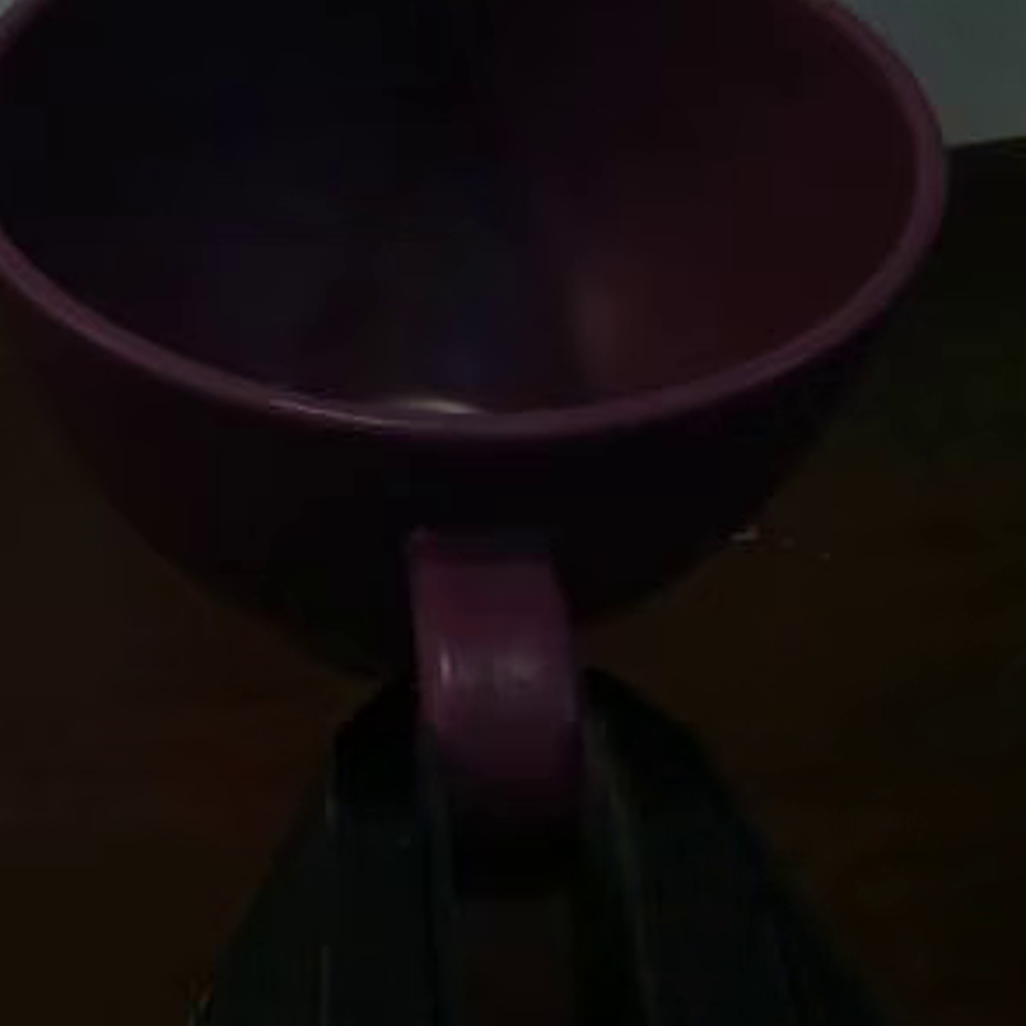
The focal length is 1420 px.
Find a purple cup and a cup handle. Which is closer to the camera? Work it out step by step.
Purple cup: pixel (446, 239), depth ≈ 16.9 cm
Cup handle: pixel (502, 695), depth ≈ 9.5 cm
Compare the depths: 9.5 < 16.9
Closer to the camera: cup handle
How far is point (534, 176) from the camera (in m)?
0.164
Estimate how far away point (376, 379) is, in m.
0.178
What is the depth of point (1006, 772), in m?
0.280
